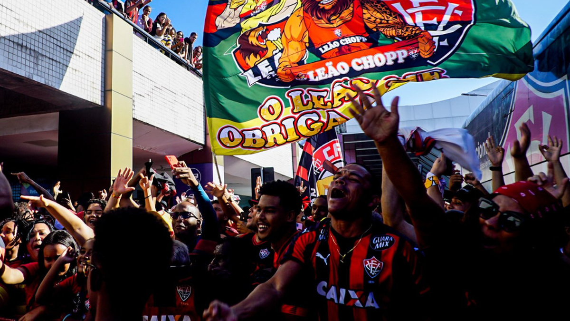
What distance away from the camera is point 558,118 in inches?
185

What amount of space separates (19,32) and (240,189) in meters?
19.3

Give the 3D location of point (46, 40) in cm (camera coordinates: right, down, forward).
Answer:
(-544, -274, 973)

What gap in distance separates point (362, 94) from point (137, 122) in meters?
11.7

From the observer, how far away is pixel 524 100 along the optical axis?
19.0ft

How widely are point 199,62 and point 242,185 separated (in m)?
11.6

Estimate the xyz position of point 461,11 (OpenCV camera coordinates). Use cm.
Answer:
(230, -195, 557)

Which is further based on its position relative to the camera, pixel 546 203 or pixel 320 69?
pixel 320 69

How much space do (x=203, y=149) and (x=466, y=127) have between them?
9.87 m

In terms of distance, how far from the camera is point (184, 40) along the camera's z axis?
15.5 m

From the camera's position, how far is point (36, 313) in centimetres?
336

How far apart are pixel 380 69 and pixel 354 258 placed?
3721mm

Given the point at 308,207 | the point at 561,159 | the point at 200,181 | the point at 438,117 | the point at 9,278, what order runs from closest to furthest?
the point at 9,278 < the point at 561,159 < the point at 308,207 < the point at 200,181 < the point at 438,117

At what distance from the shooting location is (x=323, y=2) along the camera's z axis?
19.6 feet

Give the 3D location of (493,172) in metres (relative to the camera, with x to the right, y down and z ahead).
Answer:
(1.90, 0.11, 3.89)

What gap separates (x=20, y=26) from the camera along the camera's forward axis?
356 inches

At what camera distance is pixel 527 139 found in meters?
3.52

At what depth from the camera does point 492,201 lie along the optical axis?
6.86 ft

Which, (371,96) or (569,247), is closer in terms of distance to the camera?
(371,96)

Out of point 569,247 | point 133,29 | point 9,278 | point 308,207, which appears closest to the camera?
point 569,247

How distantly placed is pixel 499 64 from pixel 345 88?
1.96 meters

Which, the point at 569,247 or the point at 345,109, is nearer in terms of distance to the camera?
the point at 569,247

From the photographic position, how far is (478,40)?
5.47m
